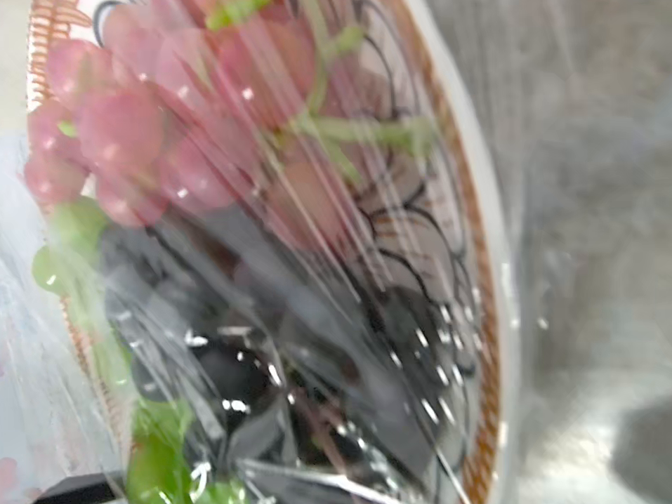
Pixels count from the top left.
the spot at <553, 470> z distance from camera = 0.110 metres
distance from camera to the spot at <628, 62> = 0.086 metres
the spot at <512, 13> z distance from camera = 0.099 metres
the spot at <510, 155> z-depth = 0.105 metres
depth at the spot at <8, 464> = 0.597 metres
the spot at <560, 47> to the spot at <8, 464> straight line = 0.733 metres
